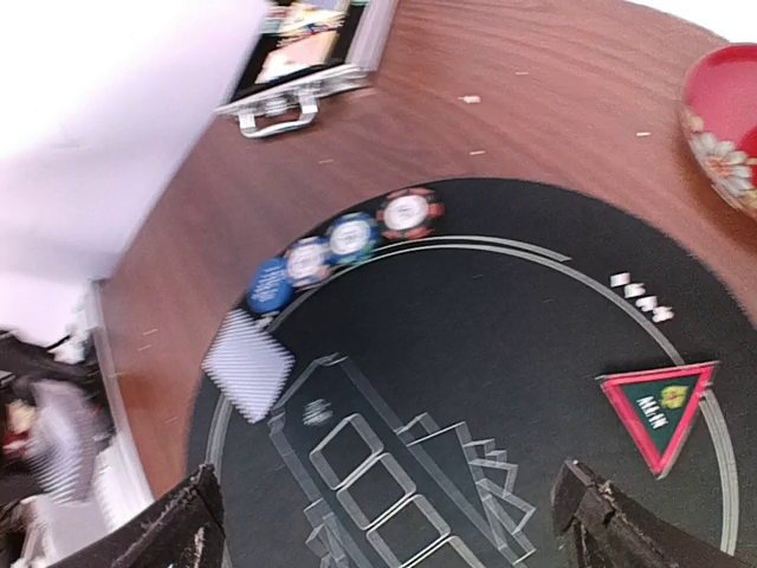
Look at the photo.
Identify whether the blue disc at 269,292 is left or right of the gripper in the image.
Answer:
left
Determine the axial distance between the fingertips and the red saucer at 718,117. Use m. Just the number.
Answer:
0.154
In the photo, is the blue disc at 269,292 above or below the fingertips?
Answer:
above
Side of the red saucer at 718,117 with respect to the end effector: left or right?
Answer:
right
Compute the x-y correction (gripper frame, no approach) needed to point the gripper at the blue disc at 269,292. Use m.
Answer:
left by 0.102, down by 0.057
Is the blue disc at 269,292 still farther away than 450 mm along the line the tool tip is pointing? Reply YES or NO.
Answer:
NO
